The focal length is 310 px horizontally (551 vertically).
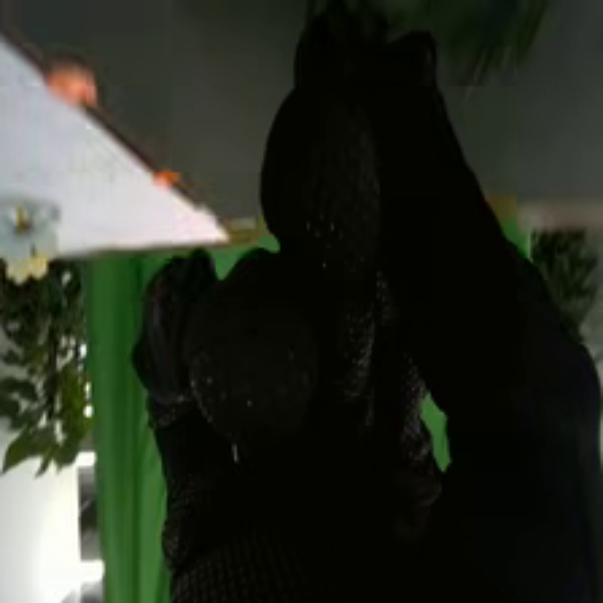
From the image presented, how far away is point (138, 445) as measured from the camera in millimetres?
1341

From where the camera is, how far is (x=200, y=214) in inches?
11.08

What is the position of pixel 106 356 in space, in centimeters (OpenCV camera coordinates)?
(-85.5, 13.9, 130.3)

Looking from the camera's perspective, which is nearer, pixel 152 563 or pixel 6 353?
pixel 152 563

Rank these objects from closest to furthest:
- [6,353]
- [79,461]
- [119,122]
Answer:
[119,122]
[6,353]
[79,461]

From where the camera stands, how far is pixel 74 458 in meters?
2.542

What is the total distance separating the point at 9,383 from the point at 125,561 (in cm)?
178.9

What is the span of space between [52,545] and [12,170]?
3754mm

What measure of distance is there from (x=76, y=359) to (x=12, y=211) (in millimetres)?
2891

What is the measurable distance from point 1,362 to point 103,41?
10.319 ft

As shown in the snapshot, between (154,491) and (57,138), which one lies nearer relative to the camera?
(57,138)

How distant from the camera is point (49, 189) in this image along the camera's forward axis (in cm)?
21.2

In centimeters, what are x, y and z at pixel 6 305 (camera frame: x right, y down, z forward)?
(-222.2, 2.6, 225.4)

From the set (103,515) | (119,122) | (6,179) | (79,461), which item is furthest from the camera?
(79,461)

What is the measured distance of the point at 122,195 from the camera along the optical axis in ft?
0.757

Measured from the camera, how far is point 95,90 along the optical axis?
126 mm

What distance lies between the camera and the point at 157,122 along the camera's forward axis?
5.92 inches

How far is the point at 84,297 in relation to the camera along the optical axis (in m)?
1.304

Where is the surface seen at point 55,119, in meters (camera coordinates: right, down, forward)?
(-0.117, -0.047, 0.141)

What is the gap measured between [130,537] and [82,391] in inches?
65.56

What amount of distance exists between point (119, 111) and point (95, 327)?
1413 mm

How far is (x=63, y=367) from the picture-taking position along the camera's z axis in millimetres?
2518

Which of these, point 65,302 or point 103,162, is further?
point 65,302
